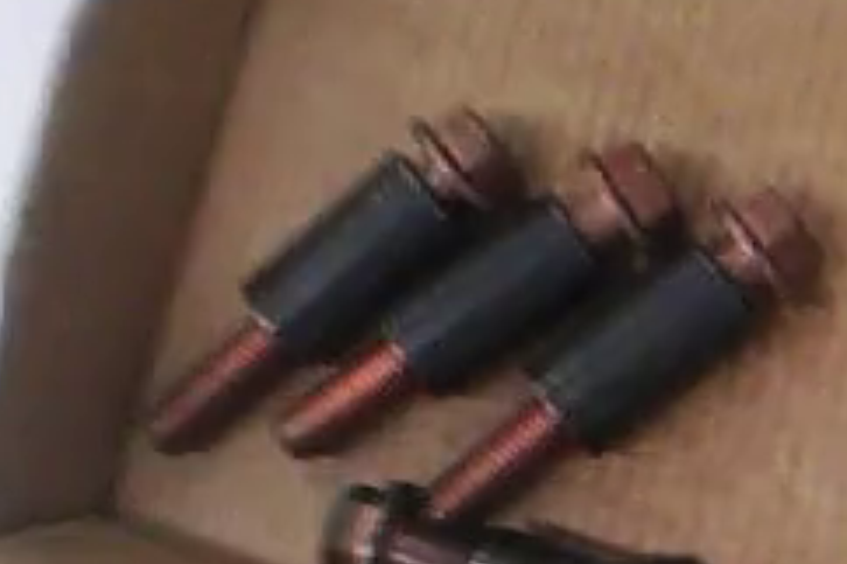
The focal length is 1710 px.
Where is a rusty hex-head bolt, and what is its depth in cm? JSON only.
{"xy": [698, 310], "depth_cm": 25.8}
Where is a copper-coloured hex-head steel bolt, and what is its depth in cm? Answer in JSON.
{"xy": [411, 211], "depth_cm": 26.8}
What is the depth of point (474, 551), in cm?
26.3
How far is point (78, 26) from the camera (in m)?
0.261
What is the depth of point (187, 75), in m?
0.285
